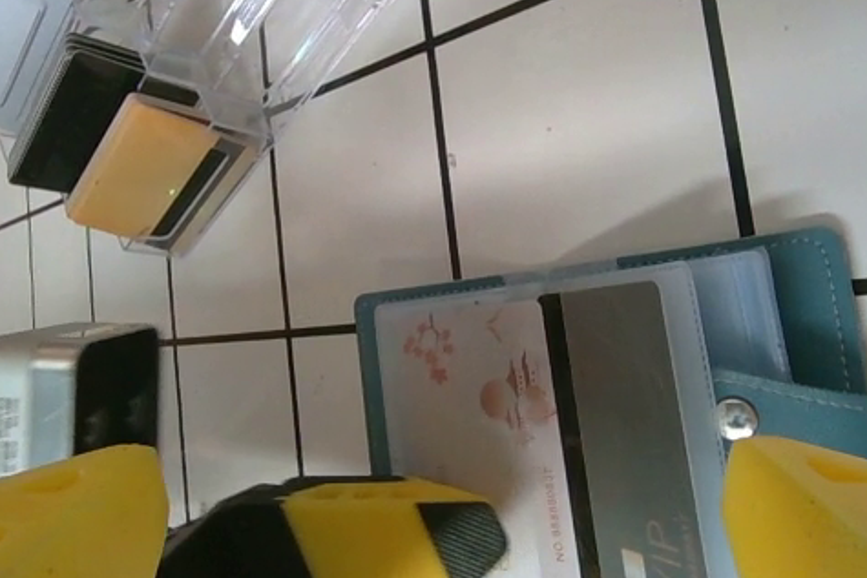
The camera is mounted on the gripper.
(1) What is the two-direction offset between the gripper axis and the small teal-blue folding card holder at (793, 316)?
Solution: right by 8.7 cm, down by 2.8 cm
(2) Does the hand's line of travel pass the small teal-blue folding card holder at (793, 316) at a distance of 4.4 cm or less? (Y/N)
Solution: N
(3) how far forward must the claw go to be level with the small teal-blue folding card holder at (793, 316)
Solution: approx. 7.8 cm
